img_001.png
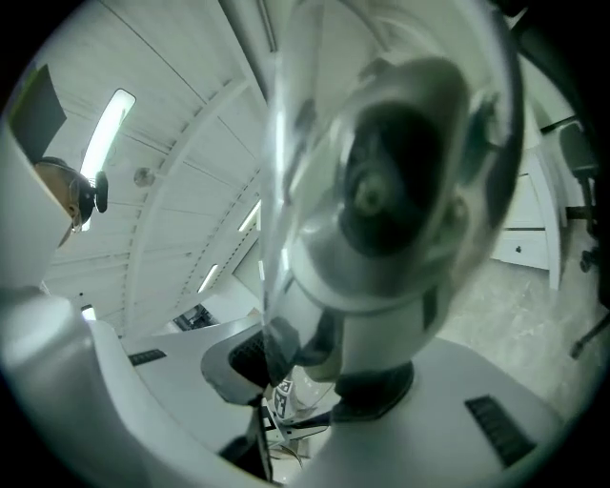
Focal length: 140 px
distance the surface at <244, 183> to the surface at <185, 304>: 4.23 m
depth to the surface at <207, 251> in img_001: 3.33 m
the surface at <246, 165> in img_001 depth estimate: 2.53 m
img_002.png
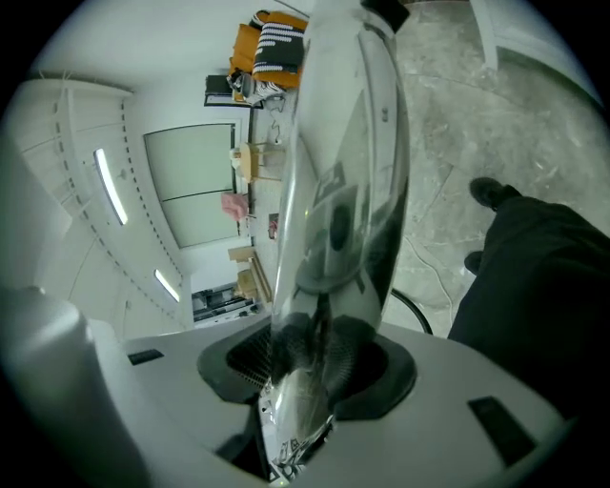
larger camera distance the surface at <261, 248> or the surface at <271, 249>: the surface at <261, 248>
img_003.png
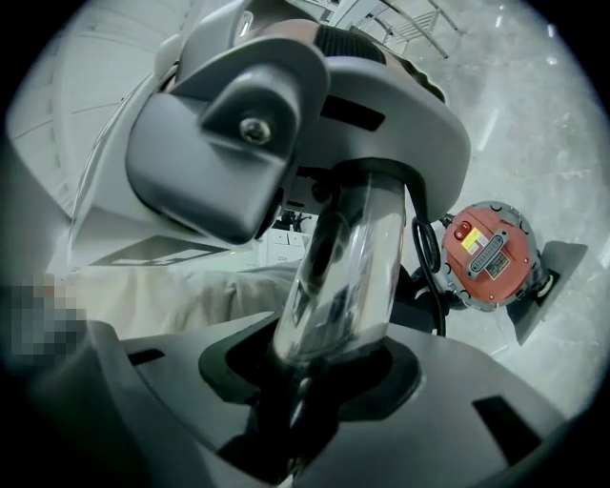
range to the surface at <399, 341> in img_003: 0.06 m
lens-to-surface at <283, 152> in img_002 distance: 1.73 m
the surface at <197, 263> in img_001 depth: 3.25 m
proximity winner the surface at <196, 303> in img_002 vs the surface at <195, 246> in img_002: the surface at <195, 246> in img_002
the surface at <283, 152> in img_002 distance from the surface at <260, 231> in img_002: 2.36 m
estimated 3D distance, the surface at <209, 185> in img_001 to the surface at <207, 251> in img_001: 1.95 m
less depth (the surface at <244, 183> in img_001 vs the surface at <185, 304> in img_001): the surface at <244, 183> in img_001
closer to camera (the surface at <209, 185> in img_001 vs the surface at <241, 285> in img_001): the surface at <209, 185> in img_001
